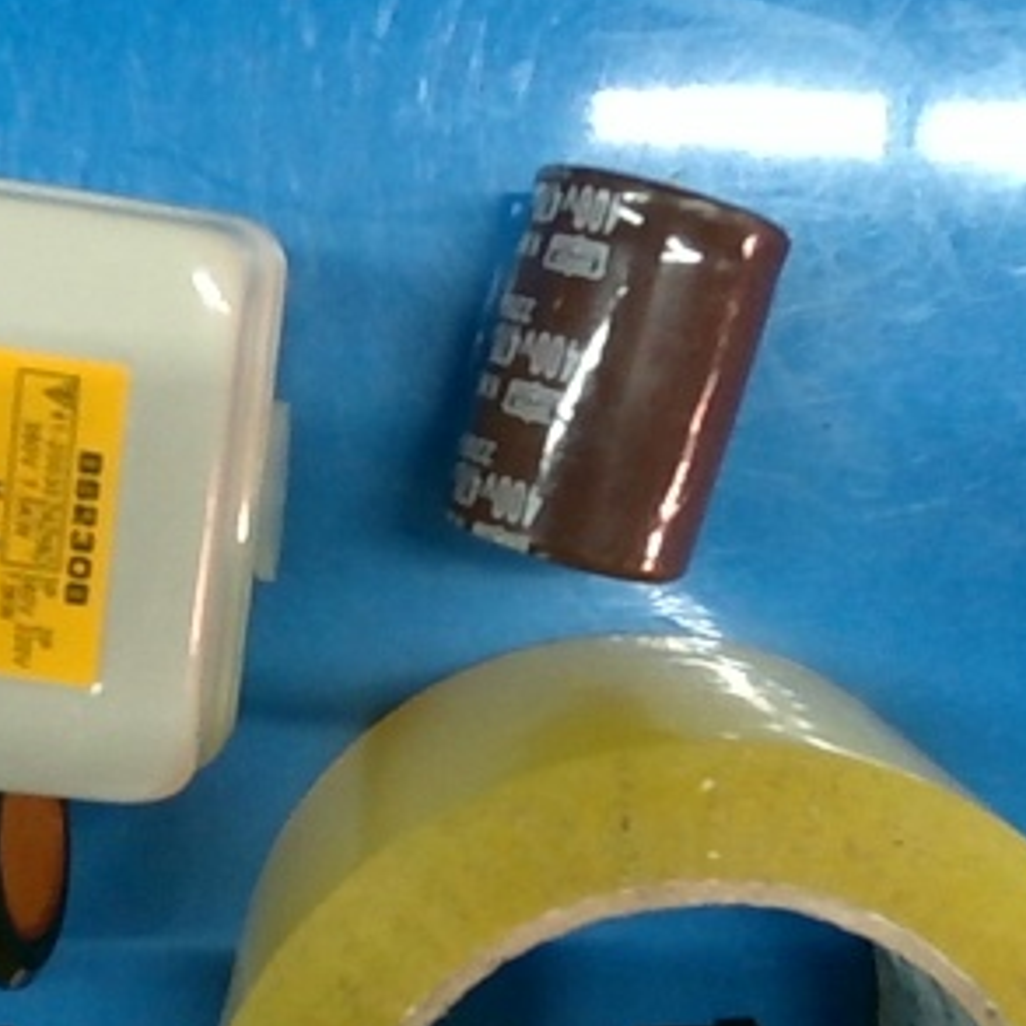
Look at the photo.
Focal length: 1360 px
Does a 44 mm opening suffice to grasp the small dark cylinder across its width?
yes
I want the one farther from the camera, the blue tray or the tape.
the blue tray
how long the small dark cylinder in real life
42 mm
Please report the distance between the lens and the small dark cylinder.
147 mm
